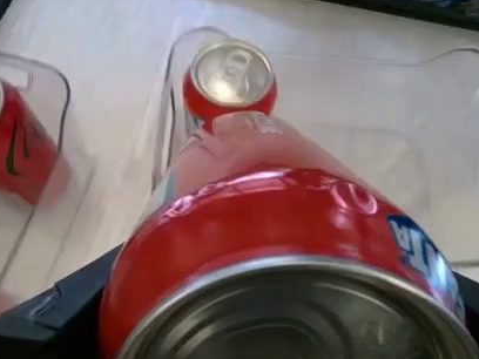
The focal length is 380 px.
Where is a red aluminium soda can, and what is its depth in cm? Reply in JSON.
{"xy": [282, 299], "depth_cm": 6.0}
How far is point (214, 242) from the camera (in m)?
0.062
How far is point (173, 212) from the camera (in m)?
0.071
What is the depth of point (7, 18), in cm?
44.9
